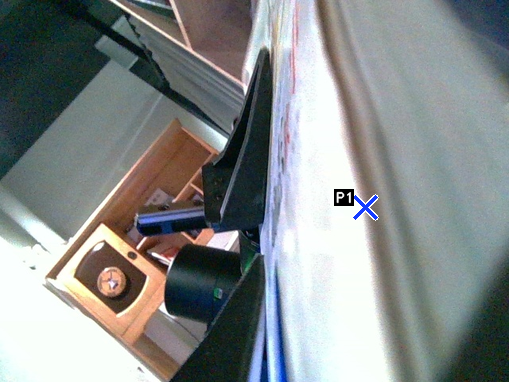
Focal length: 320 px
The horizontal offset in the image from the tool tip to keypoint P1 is 14 mm to the right.
